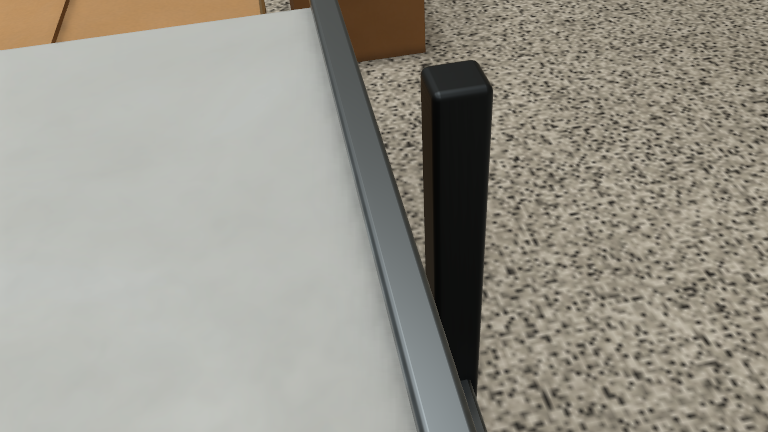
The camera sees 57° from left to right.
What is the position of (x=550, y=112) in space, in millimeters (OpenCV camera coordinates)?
(494, -307, 2091)

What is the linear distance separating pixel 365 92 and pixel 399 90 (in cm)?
163.1

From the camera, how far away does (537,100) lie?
214.2 centimetres

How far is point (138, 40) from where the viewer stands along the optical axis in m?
0.754

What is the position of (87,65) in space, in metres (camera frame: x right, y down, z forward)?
(-0.303, -0.154, 0.719)

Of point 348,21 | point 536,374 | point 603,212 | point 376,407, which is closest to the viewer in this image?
point 376,407

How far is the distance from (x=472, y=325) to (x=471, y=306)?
4.3 cm

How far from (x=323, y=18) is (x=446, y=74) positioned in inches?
5.85

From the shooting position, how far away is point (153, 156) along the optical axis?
596 millimetres

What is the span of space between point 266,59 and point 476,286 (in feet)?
1.434

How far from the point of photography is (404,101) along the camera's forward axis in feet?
7.152

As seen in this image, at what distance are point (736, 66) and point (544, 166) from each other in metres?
0.819

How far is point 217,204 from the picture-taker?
544 millimetres

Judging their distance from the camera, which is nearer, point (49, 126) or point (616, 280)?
point (49, 126)

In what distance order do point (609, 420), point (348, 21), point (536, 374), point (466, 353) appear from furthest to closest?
point (348, 21) → point (536, 374) → point (609, 420) → point (466, 353)

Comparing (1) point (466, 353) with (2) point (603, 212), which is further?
(2) point (603, 212)

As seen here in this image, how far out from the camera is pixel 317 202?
53.9 centimetres

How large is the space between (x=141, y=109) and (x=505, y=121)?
60.76 inches

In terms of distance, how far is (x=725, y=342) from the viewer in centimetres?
144.6

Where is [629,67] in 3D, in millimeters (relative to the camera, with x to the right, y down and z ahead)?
(785, -475, 2251)

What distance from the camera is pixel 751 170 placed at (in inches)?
72.53

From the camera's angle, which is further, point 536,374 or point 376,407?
point 536,374

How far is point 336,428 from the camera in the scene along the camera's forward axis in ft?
1.292
